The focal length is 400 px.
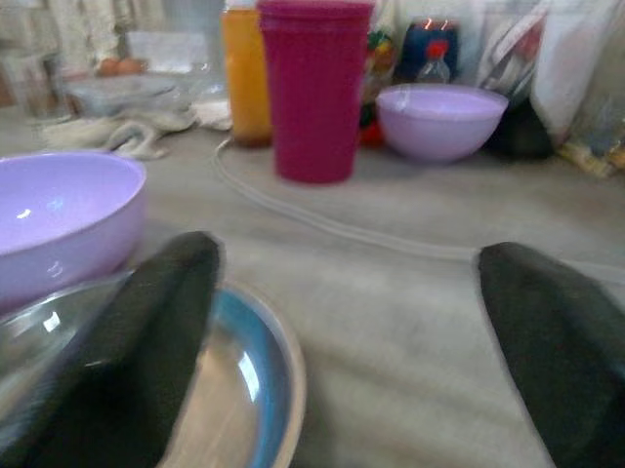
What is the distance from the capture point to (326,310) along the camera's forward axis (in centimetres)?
23.2

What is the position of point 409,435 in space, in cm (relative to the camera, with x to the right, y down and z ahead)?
(4.0, 8.8, 16.6)

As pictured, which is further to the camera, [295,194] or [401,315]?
[295,194]

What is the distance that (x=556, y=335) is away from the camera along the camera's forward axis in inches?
2.68

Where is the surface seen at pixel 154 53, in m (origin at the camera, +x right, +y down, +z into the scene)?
(-0.289, -0.317, 0.716)

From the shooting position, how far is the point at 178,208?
346mm

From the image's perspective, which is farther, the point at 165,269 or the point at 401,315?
the point at 401,315

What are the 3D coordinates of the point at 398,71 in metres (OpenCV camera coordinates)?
(0.112, -0.205, 0.521)

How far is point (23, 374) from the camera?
17.8cm

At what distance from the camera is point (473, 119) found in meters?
0.383

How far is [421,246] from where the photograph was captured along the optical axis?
11.58 inches

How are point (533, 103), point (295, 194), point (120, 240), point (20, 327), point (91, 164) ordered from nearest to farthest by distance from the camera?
point (20, 327) < point (120, 240) < point (91, 164) < point (295, 194) < point (533, 103)

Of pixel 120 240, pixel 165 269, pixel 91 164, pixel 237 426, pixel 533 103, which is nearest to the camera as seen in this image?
pixel 165 269

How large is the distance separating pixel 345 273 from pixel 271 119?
0.188 m

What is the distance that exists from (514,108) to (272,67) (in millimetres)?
269

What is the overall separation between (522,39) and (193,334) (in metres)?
0.511

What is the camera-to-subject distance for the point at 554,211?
0.341 m

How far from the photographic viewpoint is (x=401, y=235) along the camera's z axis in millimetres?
307

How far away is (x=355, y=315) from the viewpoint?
0.229 meters

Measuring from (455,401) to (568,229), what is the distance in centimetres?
20.7

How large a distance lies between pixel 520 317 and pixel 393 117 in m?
0.360

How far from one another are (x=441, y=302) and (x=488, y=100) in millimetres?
289
